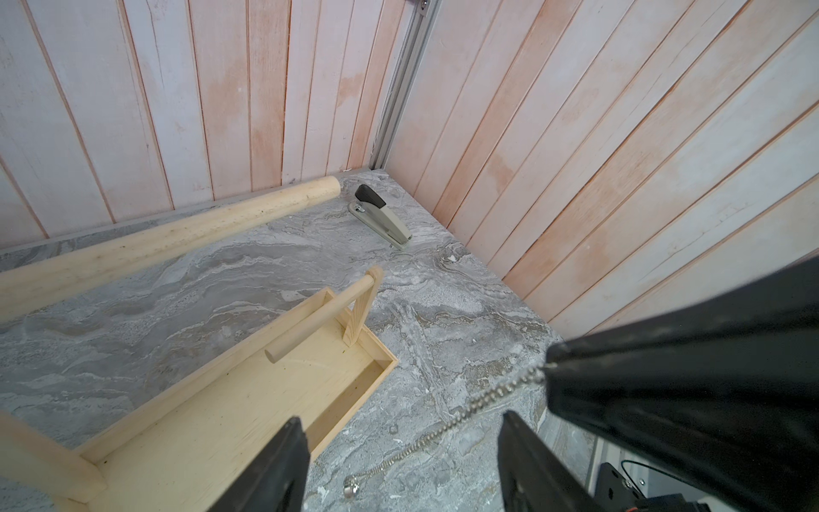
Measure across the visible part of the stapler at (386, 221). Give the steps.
True size ≈ 14.1 cm
Edges: (355, 195), (408, 240)
Size in the image = √((408 - 355)² + (240 - 195)²) = 70 px
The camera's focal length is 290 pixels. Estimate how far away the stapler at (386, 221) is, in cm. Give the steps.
Distance = focal length × true size / size in the image = 290 × 14.1 / 70 = 58.4 cm
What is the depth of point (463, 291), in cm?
58.6
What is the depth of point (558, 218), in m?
0.58
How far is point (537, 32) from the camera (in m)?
0.50
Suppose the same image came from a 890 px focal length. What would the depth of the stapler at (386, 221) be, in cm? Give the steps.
Distance = focal length × true size / size in the image = 890 × 14.1 / 70 = 179.3 cm
